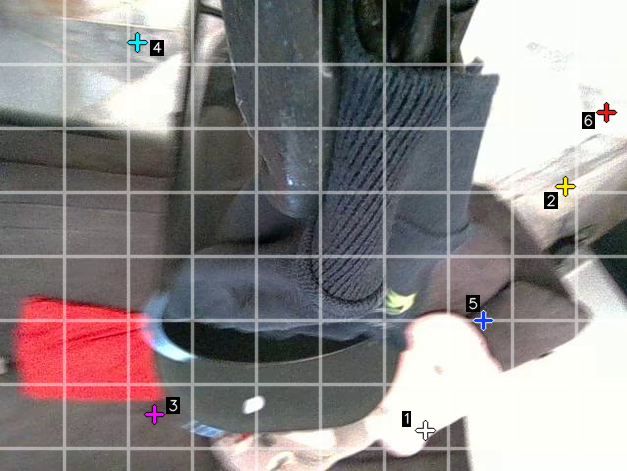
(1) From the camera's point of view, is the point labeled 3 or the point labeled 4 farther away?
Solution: point labeled 3
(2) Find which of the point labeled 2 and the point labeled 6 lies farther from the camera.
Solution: point labeled 2
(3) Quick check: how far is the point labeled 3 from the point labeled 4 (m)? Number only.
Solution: 0.830
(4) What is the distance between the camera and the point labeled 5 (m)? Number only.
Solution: 0.938
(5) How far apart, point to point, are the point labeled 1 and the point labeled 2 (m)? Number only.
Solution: 0.903
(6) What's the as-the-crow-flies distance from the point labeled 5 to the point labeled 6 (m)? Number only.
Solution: 0.678
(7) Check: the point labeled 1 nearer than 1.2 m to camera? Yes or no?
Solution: Yes.
